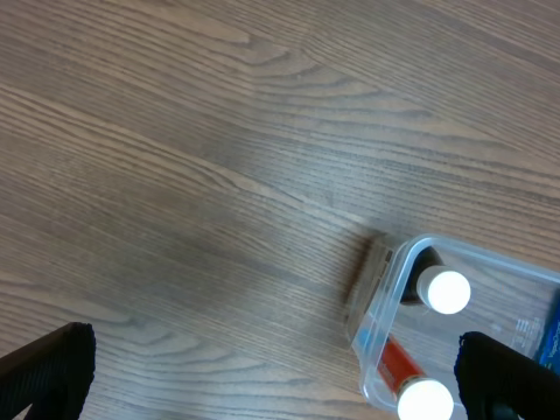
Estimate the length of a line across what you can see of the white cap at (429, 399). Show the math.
Actual size ≈ 3.4 cm
Edges: (397, 399), (452, 399)
Apparent size = 452 − 397 = 55 px
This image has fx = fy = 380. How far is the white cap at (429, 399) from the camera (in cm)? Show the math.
Depth = focal length × actual size ÷ apparent size = 380 × 3.4 ÷ 55 = 23.5 cm
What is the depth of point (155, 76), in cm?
34.1
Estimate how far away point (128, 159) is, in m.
0.343
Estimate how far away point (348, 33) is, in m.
0.351
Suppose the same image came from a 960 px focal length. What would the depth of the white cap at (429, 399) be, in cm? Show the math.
Depth = focal length × actual size ÷ apparent size = 960 × 3.4 ÷ 55 = 59.3 cm
